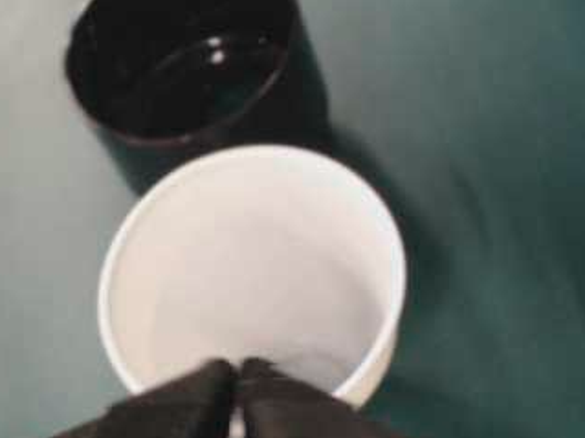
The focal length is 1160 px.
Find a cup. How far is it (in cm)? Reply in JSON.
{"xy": [189, 59], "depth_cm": 38.0}
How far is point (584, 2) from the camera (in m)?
0.373
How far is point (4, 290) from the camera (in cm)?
38.8
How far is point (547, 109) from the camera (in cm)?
36.1
